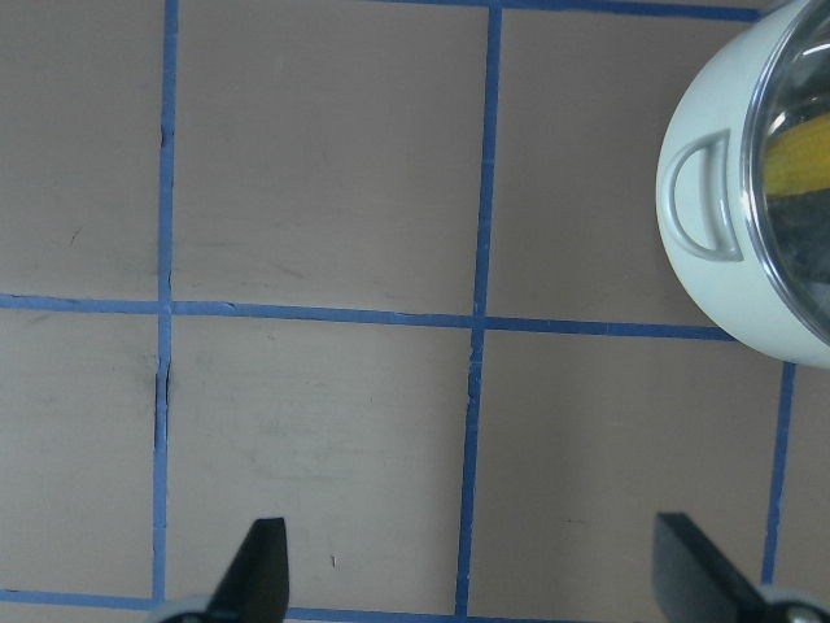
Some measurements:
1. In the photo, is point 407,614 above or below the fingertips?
Below.
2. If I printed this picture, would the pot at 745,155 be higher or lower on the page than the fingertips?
Higher.
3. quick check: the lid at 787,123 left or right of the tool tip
Right.
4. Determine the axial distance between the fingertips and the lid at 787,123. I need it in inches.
Approximately 9.2 in.
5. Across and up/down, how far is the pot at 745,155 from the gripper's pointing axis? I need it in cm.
Right by 16.0 cm / up by 12.4 cm.
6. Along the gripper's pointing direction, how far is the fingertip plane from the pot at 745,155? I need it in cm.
Approximately 16.8 cm.
